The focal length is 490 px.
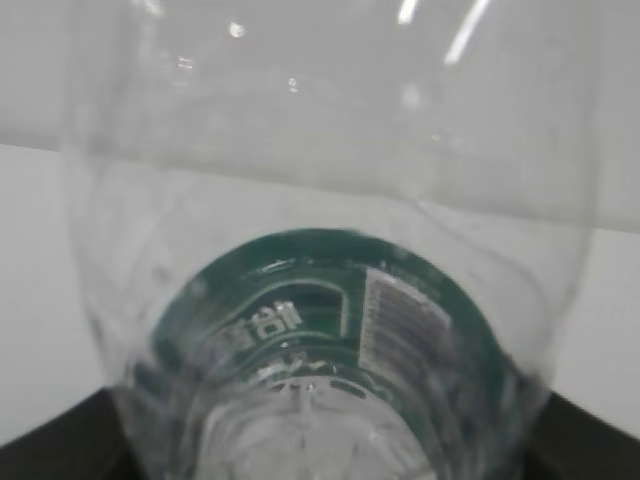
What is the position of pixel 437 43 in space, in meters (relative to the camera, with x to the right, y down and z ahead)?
(0.085, -0.132, 0.364)

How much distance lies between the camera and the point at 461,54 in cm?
36.7

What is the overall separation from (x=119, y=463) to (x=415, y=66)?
0.360 meters

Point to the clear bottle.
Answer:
(330, 181)

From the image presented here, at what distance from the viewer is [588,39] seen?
13.77 inches

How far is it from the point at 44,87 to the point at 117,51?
2.60 inches

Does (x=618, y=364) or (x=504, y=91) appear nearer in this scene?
(x=618, y=364)

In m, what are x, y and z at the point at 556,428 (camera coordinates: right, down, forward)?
(0.033, 0.029, 0.070)

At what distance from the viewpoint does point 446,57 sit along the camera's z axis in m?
0.370

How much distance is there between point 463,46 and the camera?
36.4 cm

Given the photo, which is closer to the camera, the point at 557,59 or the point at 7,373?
the point at 7,373

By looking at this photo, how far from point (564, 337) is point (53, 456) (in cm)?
29.4

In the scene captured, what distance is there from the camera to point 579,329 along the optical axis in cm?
30.0

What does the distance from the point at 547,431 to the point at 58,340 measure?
0.783 ft

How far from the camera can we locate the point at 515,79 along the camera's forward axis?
374 mm

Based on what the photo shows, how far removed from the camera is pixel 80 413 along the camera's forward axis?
74mm

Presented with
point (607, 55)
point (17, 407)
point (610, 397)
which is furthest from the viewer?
point (607, 55)

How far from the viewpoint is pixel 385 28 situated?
361mm
